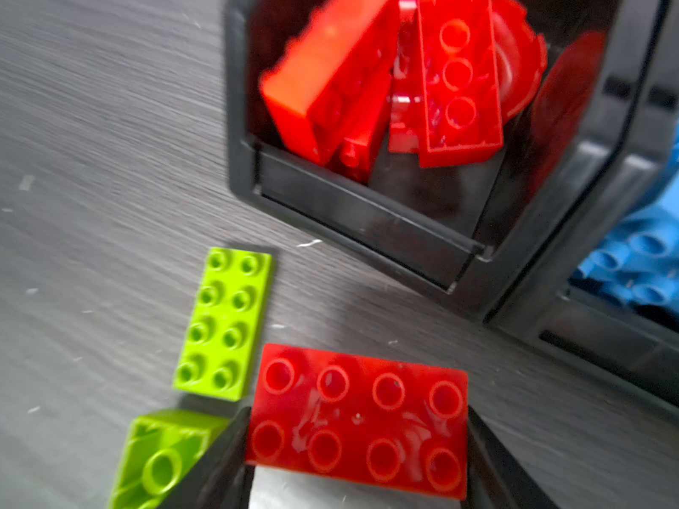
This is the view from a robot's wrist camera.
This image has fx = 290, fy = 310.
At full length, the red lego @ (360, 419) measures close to 5.8 centimeters.
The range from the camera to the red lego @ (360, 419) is 7.5 centimeters.
